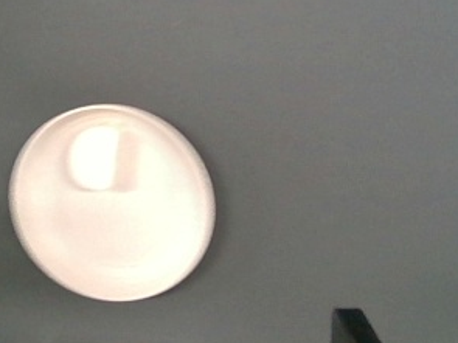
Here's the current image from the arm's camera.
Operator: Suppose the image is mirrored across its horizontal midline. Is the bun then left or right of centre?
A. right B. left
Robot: B. left
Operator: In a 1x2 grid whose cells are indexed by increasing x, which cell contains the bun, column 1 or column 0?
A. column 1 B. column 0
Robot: B. column 0
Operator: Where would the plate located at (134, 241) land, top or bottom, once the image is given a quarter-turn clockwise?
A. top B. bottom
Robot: A. top
